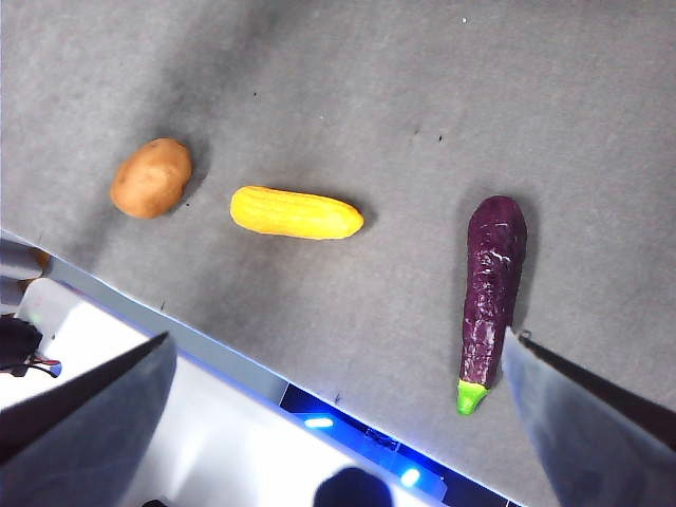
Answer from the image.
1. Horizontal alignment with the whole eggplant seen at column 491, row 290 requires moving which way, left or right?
right
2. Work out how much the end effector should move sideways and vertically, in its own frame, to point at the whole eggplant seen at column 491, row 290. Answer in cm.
right by 10.7; down by 8.1
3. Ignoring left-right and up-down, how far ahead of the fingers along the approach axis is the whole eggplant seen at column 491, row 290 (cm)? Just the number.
20.1
